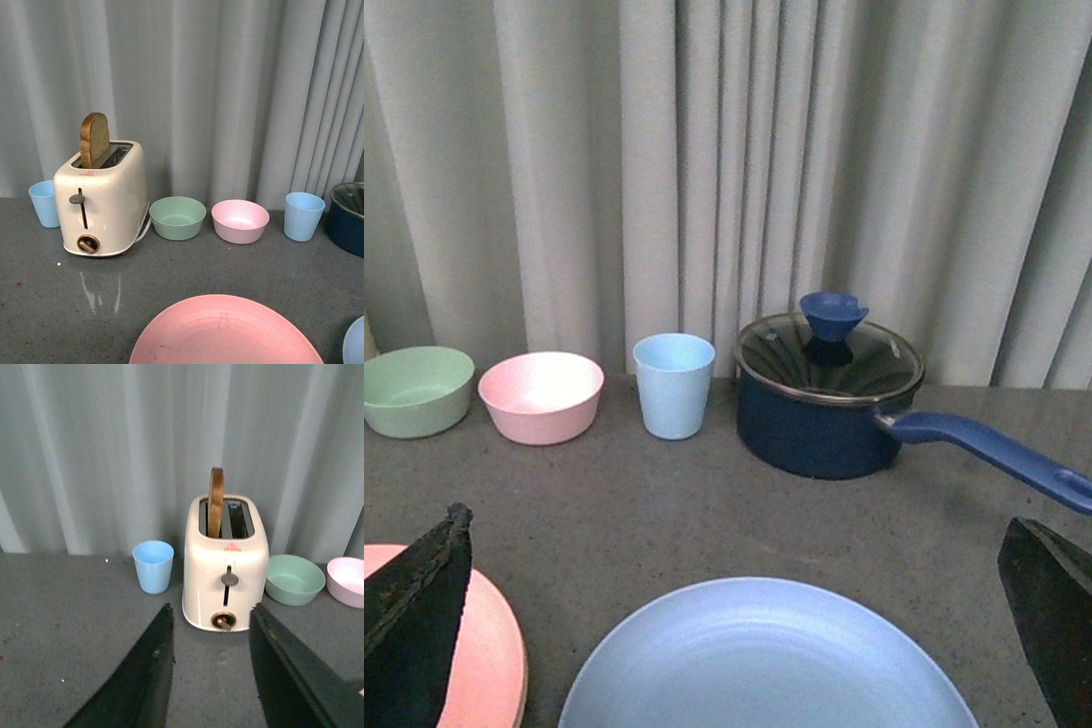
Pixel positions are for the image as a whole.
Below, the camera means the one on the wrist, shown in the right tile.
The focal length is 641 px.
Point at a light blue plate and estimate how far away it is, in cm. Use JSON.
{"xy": [772, 682], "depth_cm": 38.1}
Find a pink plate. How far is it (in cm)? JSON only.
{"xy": [493, 641], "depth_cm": 37.4}
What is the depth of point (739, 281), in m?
0.67
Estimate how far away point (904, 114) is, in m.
0.58
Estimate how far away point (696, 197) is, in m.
0.61
